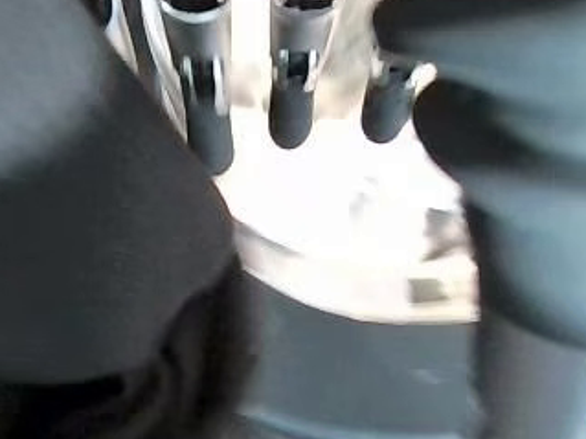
Query: the point at (476, 417) vs the point at (581, 270), which is further away
Result: the point at (476, 417)
Query: How far is the point at (515, 326) from where the picture was taken (centimetres)?
Result: 8.6 centimetres
Query: If I'm looking through this camera, how far away is the point at (579, 103) (centimetres)?
Result: 6.1 centimetres
Query: i need the depth for the point at (511, 261)
Give it in centimetres.
Result: 7.9 centimetres
Query: distance camera the point at (388, 35)
Give it in centimetres.
Result: 6.9 centimetres
Query: Tell me the distance between the camera and the point at (564, 287). Give it in centimetres.
Result: 7.8 centimetres
Query: Please compute the straight-line distance between the point at (579, 103) and the point at (581, 270). Give it in centimetres.
Result: 2.4 centimetres
